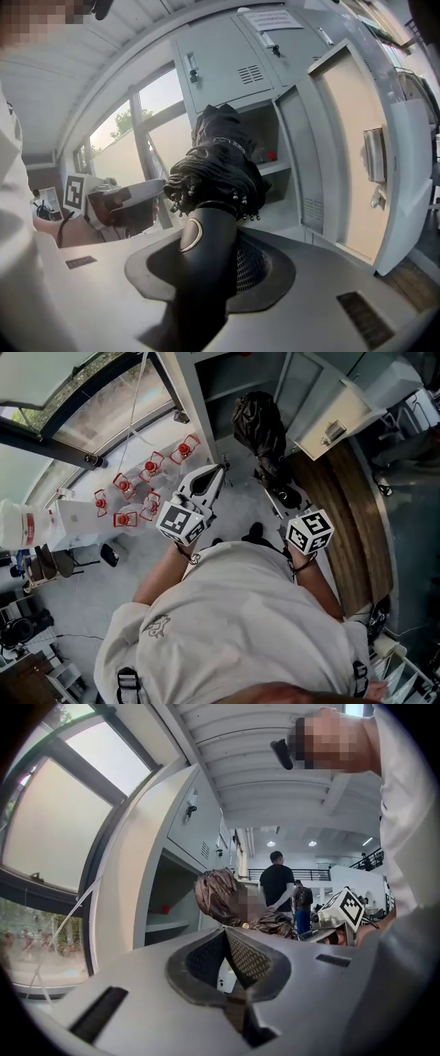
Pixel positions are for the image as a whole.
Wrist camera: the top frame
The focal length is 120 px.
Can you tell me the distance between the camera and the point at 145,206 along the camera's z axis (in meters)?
0.193

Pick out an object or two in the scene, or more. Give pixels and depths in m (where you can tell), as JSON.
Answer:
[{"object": "open grey locker", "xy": [274, 166], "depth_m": 0.397}, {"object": "bunched canopy", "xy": [217, 163]}]

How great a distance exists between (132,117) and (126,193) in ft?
5.289

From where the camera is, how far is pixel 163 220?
1.330m

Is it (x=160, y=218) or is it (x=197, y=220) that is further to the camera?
(x=160, y=218)

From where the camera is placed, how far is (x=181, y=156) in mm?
1335

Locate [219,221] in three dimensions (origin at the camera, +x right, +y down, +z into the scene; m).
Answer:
(0.000, 0.037, 0.091)

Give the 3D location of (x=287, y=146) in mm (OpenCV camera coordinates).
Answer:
(209, -88, 329)

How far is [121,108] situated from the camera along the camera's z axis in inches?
50.69

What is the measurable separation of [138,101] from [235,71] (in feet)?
5.301

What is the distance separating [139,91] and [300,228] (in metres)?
2.176

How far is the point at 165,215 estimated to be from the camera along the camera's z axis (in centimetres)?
137.6

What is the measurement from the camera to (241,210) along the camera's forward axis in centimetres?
10.5

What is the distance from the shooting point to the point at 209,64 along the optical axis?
12.56 inches

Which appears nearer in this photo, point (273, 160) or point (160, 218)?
point (273, 160)

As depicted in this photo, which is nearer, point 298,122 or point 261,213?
point 298,122

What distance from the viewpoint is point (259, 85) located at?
1.009 ft

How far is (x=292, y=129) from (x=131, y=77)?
192.5 centimetres
